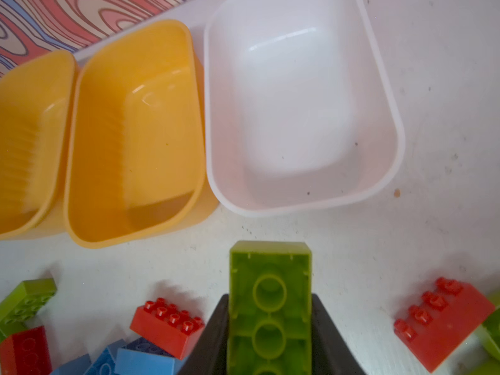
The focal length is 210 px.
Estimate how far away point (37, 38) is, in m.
0.409
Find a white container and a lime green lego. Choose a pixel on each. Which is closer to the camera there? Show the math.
White container: at (305, 129), depth: about 24.5 cm
Lime green lego: at (269, 282), depth: about 8.0 cm
Comparison: 8.0 < 24.5
Closer: lime green lego
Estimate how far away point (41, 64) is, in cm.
31.5
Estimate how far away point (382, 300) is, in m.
0.192
